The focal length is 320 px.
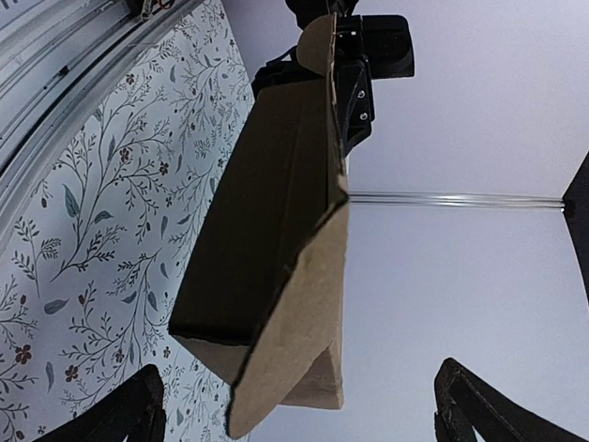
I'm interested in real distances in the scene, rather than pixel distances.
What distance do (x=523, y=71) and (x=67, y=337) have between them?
90.3 centimetres

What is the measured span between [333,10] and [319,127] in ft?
0.70

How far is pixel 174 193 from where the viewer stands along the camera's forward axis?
16.89 inches

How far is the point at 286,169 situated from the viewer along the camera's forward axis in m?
0.14

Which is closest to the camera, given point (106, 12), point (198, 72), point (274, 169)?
point (274, 169)

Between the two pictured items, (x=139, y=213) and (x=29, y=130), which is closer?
(x=29, y=130)

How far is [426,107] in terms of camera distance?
0.69 m

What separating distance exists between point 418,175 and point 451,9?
0.50m

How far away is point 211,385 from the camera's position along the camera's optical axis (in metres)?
0.52

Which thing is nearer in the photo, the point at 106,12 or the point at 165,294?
the point at 106,12

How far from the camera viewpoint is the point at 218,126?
0.54 meters

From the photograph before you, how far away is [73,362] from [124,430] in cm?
26.3

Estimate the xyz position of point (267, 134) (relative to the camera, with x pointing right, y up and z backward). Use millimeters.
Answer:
(-14, 45, -164)

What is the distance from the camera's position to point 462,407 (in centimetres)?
7.4

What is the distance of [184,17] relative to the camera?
40.3cm

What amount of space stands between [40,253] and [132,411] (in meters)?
0.24

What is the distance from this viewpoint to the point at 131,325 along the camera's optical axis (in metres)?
0.34

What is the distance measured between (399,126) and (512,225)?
0.50m

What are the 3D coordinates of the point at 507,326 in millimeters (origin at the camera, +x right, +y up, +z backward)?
(567, -280, -690)

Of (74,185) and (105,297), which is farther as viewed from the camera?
(105,297)

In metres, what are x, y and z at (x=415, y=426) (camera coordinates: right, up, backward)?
(0.286, -0.488, -0.615)

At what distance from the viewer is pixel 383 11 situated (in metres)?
0.52

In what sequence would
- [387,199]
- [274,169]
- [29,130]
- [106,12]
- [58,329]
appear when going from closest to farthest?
1. [274,169]
2. [29,130]
3. [58,329]
4. [106,12]
5. [387,199]
